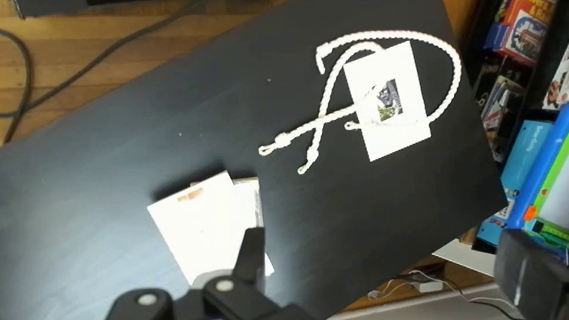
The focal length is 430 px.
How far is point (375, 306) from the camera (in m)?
1.431
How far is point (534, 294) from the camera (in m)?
0.134
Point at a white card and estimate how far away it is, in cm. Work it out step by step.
Pixel: (395, 111)
Opposite edges: (375, 52), (403, 148)
Size in pixels = sqrt((403 - 375)^2 + (148 - 52)^2) = 100 px
Physical size: about 17.8 cm
Depth = focal length * physical size / size in pixels = 430 * 17.8 / 100 = 76.5 cm
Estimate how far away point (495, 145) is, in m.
1.179
